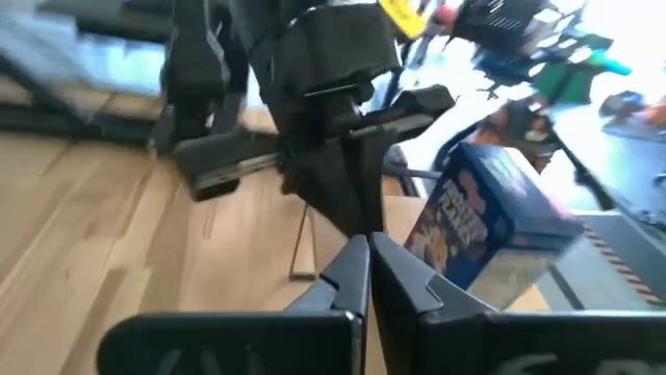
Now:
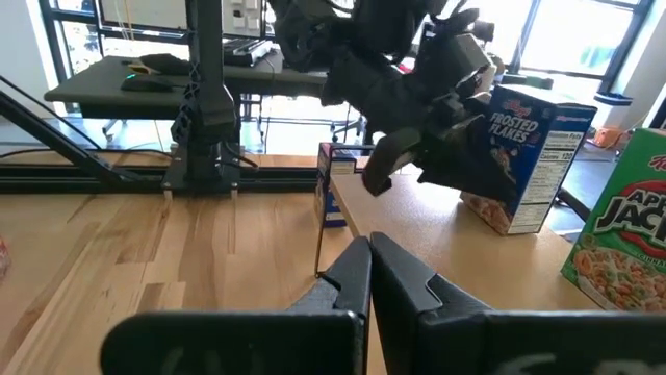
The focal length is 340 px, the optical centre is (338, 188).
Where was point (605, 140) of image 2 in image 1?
[655, 115]
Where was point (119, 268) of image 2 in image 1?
[85, 244]
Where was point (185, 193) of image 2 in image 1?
[170, 154]
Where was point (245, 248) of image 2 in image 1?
[221, 233]
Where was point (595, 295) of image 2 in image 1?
out of view
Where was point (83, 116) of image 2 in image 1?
[80, 30]
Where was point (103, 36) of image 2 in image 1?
out of view
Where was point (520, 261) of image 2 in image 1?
hidden
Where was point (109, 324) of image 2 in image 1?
[63, 313]
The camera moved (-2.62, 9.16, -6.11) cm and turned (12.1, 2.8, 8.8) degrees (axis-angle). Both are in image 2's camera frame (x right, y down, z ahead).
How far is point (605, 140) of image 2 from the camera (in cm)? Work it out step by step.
Same point in image 1: (655, 115)
Lens distortion: small
With the camera's turn undone = (655, 115) rotated by (-12.1, -2.8, -8.8) degrees = (607, 147)
Disparity in y = 147 - 140 = 7 px, too small to triangulate
Estimated depth ≈ 409.5 cm
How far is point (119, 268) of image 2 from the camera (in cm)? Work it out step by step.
Same point in image 1: (85, 244)
Lens distortion: small
With the camera's turn undone = (85, 244) rotated by (-12.1, -2.8, -8.8) degrees = (57, 371)
Disparity in y = 371 - 268 = 103 px
Pixels from centre = 371 - 188 = 183 px
Depth = (focal length * move down - pixels from centre * move ahead) / disparity = (340 * 9.16 - 183 * (-6.11)) / 103 = (3114.4 - (-1118.13)) / 103 = 4232.53 / 103 = 41.1 cm
